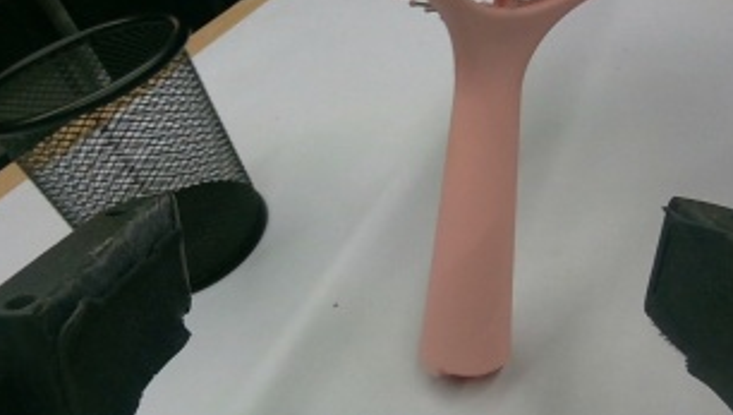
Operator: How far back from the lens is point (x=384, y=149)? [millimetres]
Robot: 287 millimetres.
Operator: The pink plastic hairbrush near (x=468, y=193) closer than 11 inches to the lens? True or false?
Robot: True.
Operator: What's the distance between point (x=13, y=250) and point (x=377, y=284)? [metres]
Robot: 0.233 metres.
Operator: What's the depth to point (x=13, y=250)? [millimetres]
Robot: 307 millimetres.
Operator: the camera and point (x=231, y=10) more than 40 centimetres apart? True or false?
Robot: True.
